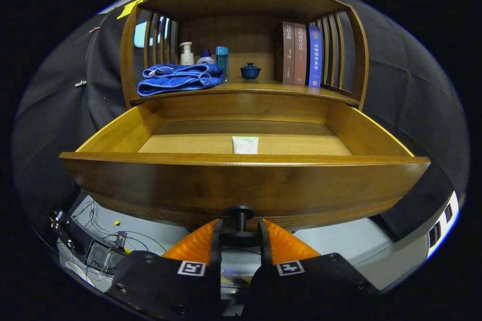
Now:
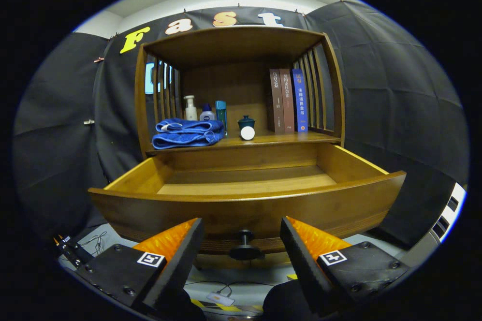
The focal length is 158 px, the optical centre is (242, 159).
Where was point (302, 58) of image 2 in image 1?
[321, 19]
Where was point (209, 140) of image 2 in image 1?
[204, 83]
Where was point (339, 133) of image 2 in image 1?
[358, 95]
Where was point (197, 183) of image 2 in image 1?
[187, 136]
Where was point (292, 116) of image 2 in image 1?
[304, 69]
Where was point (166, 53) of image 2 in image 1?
[163, 6]
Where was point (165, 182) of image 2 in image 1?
[152, 133]
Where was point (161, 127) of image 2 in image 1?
[149, 72]
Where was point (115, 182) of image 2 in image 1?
[89, 141]
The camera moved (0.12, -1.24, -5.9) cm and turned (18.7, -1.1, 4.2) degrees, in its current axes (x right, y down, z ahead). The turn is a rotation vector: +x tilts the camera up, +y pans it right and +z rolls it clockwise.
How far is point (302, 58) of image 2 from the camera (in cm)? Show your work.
In image 1: (321, 19)
Lens distortion: too large to triangulate
Estimated depth: about 47.3 cm
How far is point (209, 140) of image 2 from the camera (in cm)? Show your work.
In image 1: (204, 83)
Lens distortion: too large to triangulate
Estimated depth: about 36.2 cm
